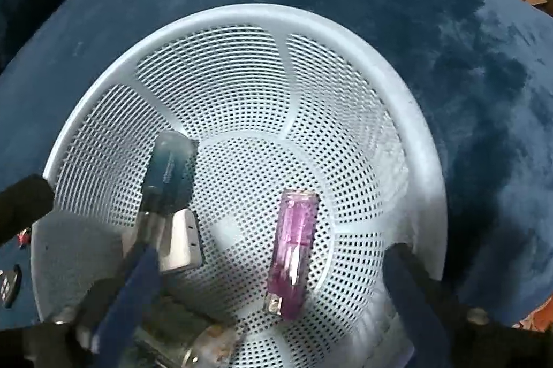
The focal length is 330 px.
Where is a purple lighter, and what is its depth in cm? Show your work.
Pixel: (293, 253)
Endpoints: (282, 317), (300, 191)
Span in pixels = sqrt((300 - 282)^2 + (317 - 191)^2) = 127 px
True span: about 7.7 cm
Depth = focal length * true span / span in pixels = 330 * 7.7 / 127 = 20.0 cm
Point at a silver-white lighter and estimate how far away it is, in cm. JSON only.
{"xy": [180, 239], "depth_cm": 21.3}
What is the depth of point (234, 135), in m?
0.245
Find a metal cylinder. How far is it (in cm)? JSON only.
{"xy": [186, 346], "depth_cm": 15.8}
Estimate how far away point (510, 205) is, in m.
0.158
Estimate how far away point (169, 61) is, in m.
0.222
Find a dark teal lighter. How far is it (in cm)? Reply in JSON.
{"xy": [169, 173], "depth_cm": 22.4}
